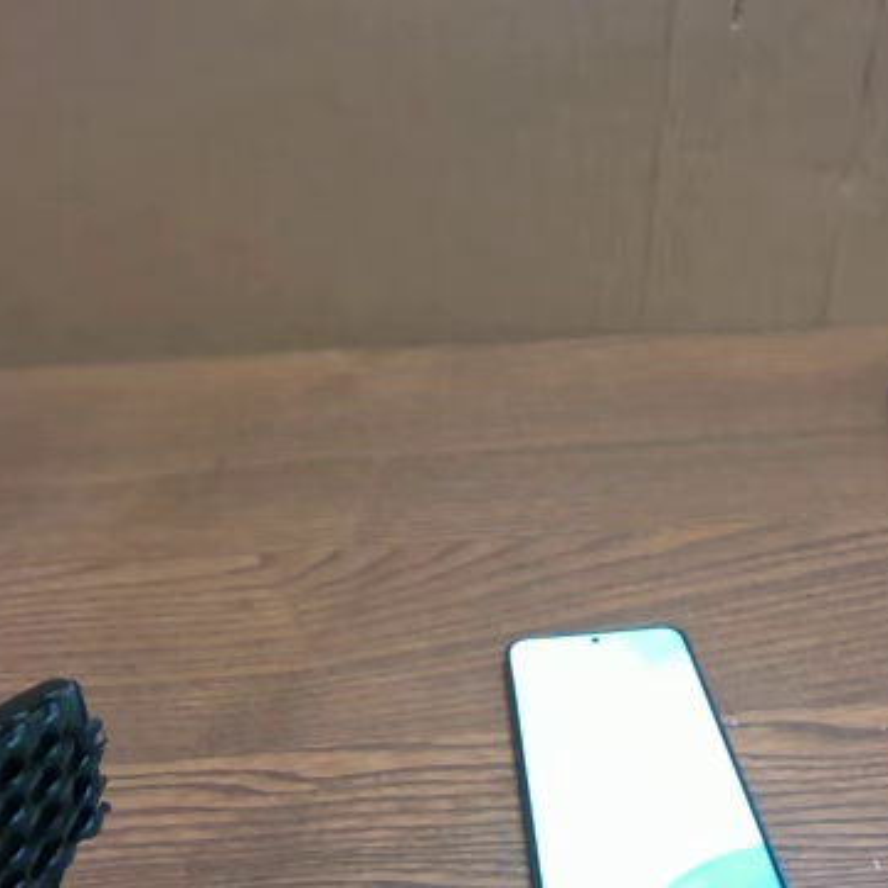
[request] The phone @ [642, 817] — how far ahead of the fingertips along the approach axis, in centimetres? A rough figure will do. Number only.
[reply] 11
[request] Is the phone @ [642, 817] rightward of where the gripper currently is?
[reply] yes
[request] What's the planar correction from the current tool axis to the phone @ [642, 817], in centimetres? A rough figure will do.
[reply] 5 right, 15 down
